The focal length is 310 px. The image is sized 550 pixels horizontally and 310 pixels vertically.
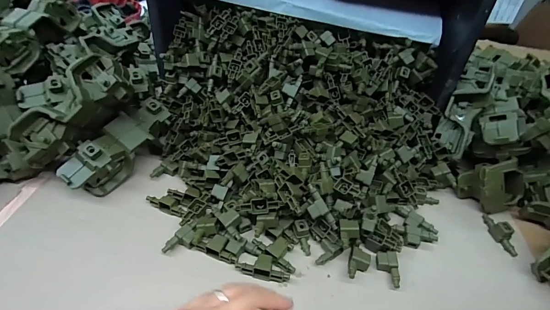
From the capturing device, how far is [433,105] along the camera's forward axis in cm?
52.9

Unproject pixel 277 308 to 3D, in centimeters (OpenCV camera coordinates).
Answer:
(0.2, 13.1, 26.3)

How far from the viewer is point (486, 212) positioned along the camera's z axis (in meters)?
0.479

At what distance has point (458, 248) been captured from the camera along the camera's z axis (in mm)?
437

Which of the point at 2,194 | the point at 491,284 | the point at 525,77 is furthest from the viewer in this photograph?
the point at 525,77

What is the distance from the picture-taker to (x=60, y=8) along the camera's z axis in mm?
546

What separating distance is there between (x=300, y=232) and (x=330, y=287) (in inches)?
3.09

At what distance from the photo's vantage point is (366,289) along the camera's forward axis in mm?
388

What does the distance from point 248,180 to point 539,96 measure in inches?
22.20

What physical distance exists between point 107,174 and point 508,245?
595mm

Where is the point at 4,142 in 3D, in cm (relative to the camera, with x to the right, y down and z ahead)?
(-38.7, -1.8, 43.9)

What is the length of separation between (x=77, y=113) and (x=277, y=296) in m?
0.358

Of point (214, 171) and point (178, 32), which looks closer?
point (214, 171)

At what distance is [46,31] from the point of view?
55.0cm

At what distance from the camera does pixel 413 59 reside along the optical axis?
533 mm

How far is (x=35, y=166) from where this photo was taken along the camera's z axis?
1.469 ft

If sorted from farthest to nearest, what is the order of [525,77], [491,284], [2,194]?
[525,77], [2,194], [491,284]

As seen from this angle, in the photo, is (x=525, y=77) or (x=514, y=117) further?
(x=525, y=77)

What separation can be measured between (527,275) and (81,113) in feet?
2.112

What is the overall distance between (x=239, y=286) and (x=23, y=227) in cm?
36.1

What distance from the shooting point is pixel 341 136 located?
1.673ft

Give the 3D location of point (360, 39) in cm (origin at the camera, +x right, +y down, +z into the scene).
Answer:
(15.5, -21.0, 55.9)
